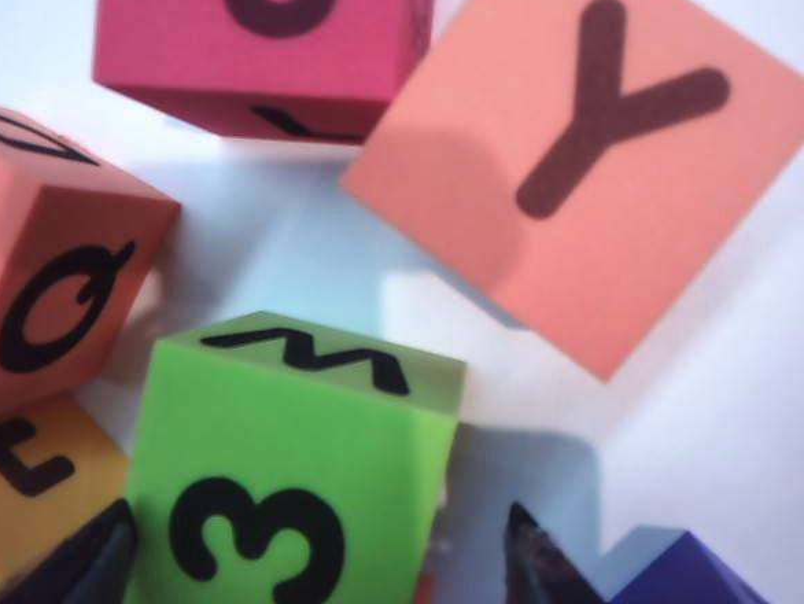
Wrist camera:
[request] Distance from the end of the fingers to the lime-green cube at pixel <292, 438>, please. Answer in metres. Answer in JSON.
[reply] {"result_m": 0.013}
